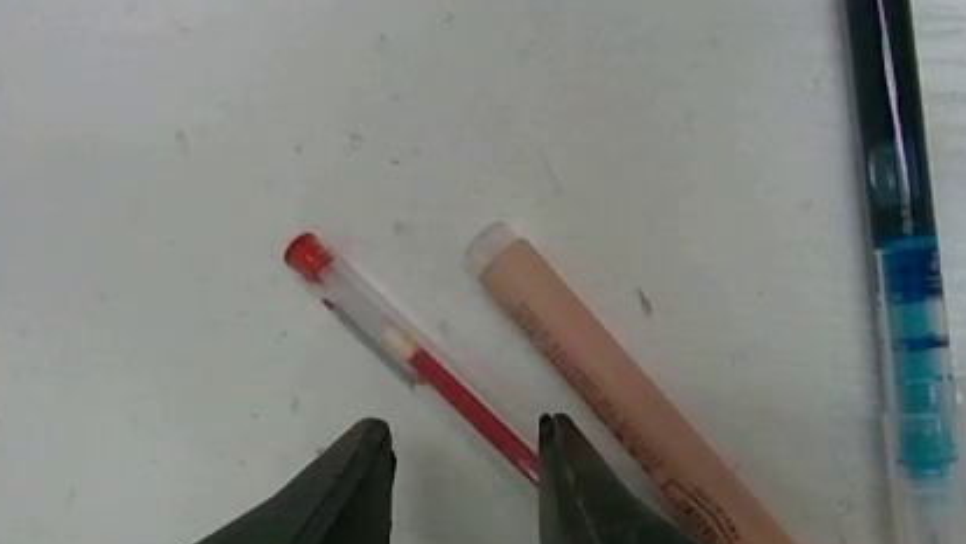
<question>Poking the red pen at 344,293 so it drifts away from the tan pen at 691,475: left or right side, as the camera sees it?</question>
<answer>right</answer>
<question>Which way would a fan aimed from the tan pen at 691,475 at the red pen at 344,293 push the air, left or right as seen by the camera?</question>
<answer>left</answer>
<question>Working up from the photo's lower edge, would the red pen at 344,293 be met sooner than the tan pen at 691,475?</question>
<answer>no</answer>
